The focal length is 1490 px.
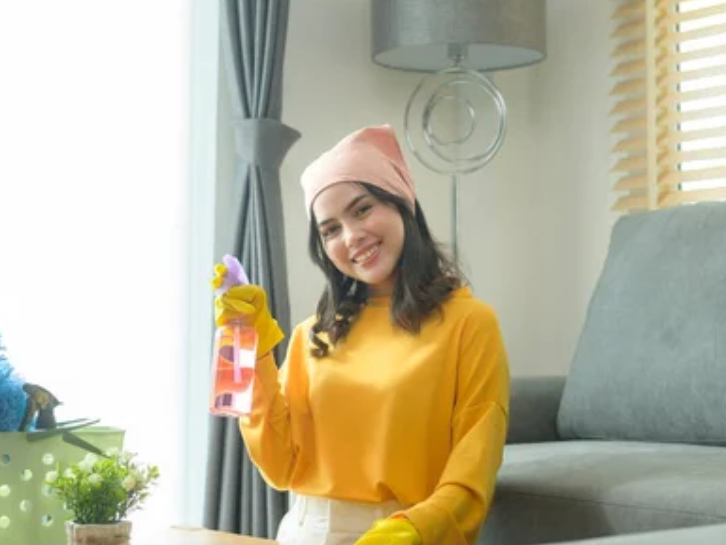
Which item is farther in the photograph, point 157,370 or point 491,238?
point 491,238

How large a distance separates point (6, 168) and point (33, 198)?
0.09 m

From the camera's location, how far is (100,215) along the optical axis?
3587 millimetres

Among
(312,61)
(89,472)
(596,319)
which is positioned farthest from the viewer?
(312,61)

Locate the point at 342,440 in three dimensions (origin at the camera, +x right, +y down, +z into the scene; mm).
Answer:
(-34, 276, 2452)

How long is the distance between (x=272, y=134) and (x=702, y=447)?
1.43 meters

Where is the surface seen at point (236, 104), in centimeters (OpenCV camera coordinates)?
(-32, -42, 377)

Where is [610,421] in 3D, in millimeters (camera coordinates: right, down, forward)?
(512, 309, 3081)

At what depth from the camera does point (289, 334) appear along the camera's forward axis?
377 centimetres

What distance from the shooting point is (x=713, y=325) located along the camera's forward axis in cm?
295

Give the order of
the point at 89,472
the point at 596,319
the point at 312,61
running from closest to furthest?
the point at 89,472, the point at 596,319, the point at 312,61

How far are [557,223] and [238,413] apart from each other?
210 centimetres

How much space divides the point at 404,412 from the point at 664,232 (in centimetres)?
103

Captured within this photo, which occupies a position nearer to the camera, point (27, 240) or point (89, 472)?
point (89, 472)

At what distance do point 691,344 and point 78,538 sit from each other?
58.6 inches

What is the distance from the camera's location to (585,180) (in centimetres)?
422

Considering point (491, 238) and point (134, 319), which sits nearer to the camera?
point (134, 319)

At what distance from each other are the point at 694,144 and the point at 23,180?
5.77 ft

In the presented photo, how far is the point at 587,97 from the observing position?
4225 mm

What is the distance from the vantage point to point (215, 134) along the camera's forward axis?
151 inches

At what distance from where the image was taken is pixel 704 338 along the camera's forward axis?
2955mm

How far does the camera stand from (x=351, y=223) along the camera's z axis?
254 cm

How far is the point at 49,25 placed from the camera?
352cm
